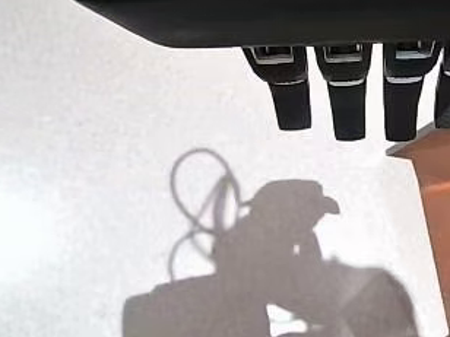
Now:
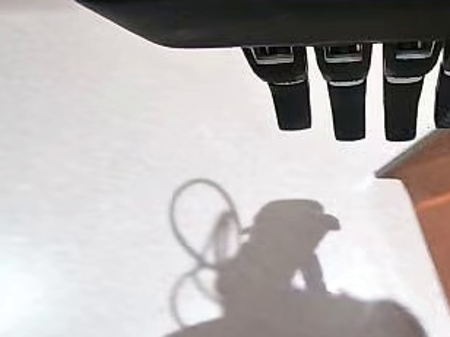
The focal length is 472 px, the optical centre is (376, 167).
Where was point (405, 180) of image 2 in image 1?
[414, 161]
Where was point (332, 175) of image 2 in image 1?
[341, 147]
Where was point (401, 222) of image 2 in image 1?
[403, 201]
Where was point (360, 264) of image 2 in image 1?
[357, 237]
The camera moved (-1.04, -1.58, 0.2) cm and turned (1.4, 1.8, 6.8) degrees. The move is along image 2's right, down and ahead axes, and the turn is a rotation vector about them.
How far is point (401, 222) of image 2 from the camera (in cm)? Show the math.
In image 1: (403, 201)
Lens distortion: small
Without the rotation = (403, 201) rotated by (-1.4, -1.8, -6.8) degrees = (393, 210)
Parallax in y = 210 - 222 = -12 px
Pixels from centre = 210 - 167 = 43 px
Depth = (focal length * move down - pixels from centre * move ahead) / parallax = (472 * (-1.58) - 43 * 0.2) / (-12) = (-745.76 - 8.6) / (-12) = -754.36 / (-12) = 62.9 cm
